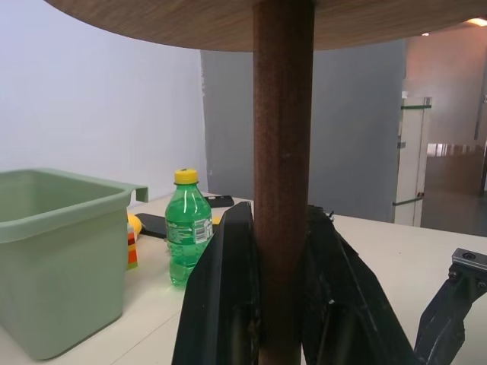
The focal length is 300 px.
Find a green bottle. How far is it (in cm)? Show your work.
Position in the image: (189, 226)
Edges: (167, 229), (212, 226)
Span in the image = sqrt((212 - 167)^2 + (229 - 226)^2) = 45 px
Actual span: about 5.7 cm
Depth = focal length * actual span / span in the image = 300 * 5.7 / 45 = 38.0 cm
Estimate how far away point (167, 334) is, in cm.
32.0
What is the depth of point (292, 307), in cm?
6.9
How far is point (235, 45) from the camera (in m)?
0.12
